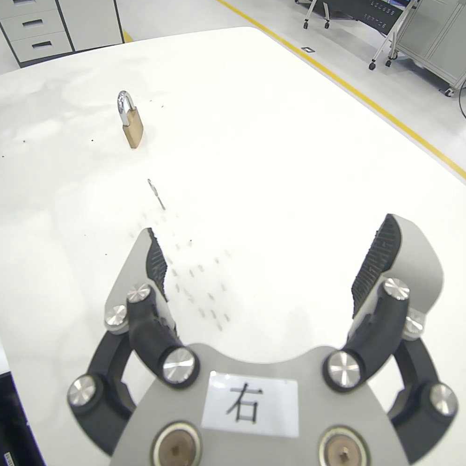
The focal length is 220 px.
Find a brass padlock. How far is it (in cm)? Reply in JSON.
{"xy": [132, 122], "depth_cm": 27.8}
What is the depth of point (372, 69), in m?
2.30
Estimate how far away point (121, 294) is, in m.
0.09
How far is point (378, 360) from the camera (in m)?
0.06
